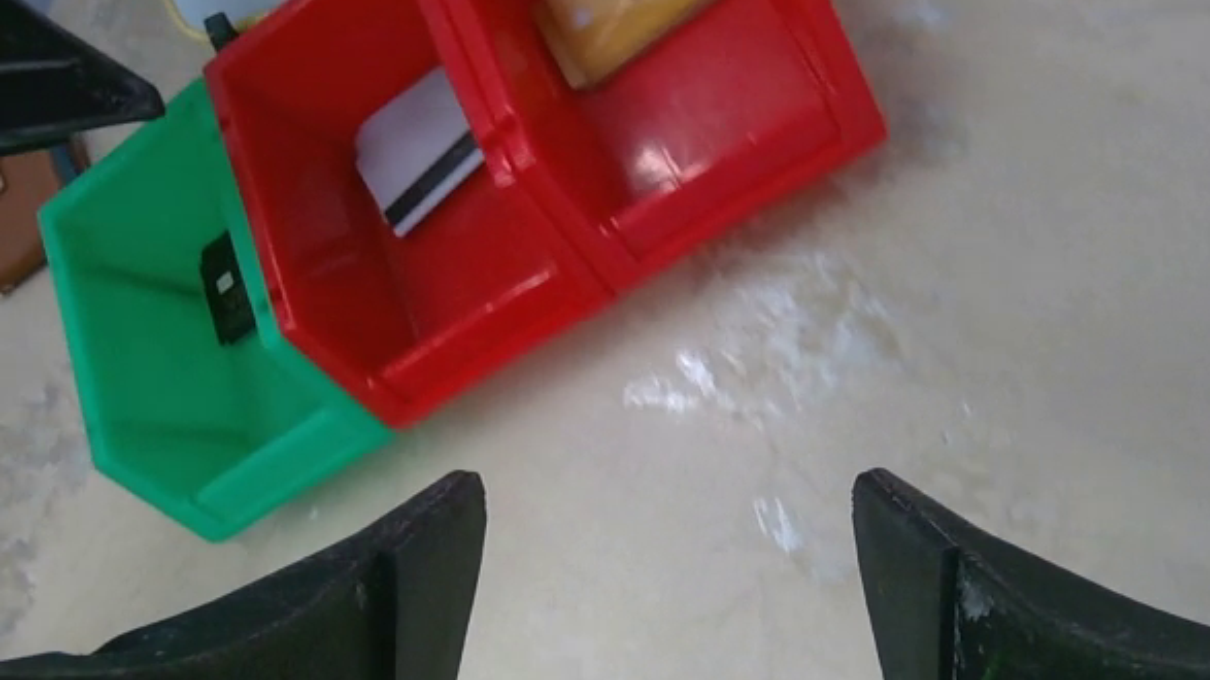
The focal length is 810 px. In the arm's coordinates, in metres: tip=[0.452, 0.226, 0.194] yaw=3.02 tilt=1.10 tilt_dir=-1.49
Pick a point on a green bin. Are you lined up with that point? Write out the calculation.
Green bin: pixel (213, 429)
Spot straight below the gripper: (843, 511)
Offset right in the picture ≈ -0.315 m
Offset up in the picture ≈ 0.045 m
Picture right, in the arm's axes = (cos(yaw), sin(yaw)) = (cos(3.02), sin(3.02)) = (-0.993, 0.121)
Picture up, in the arm's axes = (-sin(yaw), cos(yaw)) = (-0.121, -0.993)
Move = offset right * picture right + offset up * picture up = -0.315 * (-0.993, 0.121) + 0.045 * (-0.121, -0.993) = (0.307, -0.083) m
Target = tip + move = (0.452, 0.226) + (0.307, -0.083) = (0.759, 0.143) m
Distance to move = sqrt(0.307^2 + (-0.083)^2) = 0.318 m
Lined up (within 0.02 m)? 0.318 >= 0.02, so no
